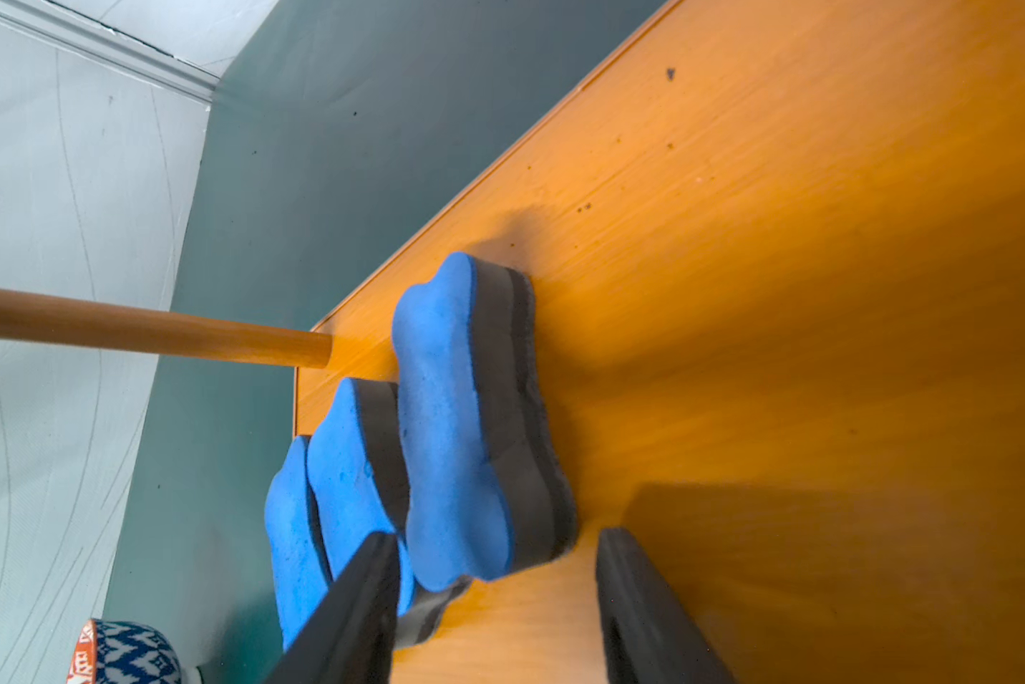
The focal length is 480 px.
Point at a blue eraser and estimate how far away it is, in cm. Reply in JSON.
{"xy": [492, 501], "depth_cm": 10.2}
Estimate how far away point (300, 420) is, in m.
0.23
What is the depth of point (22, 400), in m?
0.52
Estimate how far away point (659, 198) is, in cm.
11.6
